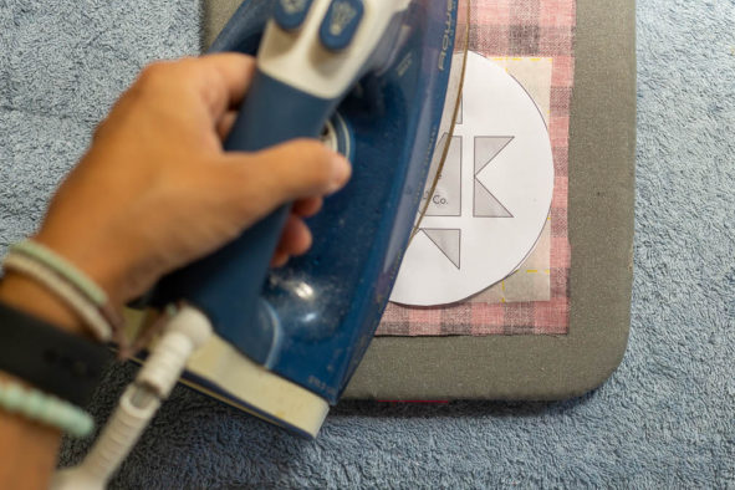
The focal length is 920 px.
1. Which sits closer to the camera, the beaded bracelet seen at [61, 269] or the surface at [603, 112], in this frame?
beaded bracelet seen at [61, 269]
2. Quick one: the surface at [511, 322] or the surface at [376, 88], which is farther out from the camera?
surface at [511, 322]
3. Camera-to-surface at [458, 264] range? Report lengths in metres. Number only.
0.667
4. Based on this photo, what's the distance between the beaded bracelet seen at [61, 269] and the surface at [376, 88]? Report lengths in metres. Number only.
0.202
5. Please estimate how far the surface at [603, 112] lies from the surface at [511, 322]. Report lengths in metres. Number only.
0.167
